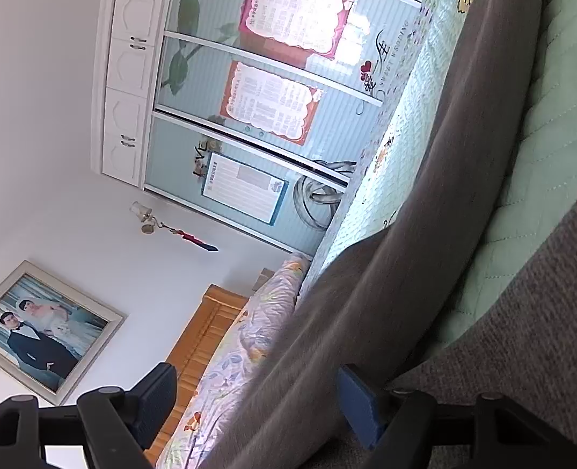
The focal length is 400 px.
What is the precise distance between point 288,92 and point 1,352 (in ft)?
7.834

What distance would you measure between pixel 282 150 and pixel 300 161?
14.8 cm

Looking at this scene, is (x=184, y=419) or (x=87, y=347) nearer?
(x=184, y=419)

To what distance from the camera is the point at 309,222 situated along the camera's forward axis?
300.4cm

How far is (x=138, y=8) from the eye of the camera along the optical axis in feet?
7.742

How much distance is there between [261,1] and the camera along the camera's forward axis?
218.5cm

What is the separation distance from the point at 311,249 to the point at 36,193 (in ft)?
7.137

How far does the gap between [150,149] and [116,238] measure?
2.561ft

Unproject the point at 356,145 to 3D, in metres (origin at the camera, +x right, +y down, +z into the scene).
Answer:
(0.448, -0.593, 2.588)

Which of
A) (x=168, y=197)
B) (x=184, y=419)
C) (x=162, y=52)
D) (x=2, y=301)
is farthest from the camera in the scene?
(x=168, y=197)

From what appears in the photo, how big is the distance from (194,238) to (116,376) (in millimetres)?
1257

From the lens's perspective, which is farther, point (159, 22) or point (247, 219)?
point (247, 219)

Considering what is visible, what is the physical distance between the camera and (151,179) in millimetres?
3199

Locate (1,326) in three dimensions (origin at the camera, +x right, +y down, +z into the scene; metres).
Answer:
(-1.712, 0.509, 1.903)

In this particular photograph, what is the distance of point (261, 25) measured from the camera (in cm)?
228.0

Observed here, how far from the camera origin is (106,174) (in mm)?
3250

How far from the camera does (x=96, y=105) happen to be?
2854mm

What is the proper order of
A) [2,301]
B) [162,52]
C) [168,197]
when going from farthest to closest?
[168,197] > [162,52] > [2,301]

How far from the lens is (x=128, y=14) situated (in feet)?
7.862

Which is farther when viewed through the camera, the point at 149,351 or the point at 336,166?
the point at 336,166

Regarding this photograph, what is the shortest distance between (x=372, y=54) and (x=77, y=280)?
2334 millimetres

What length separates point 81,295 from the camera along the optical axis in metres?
2.281

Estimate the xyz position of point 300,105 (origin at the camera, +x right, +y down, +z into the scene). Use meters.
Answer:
(0.087, -0.847, 2.540)
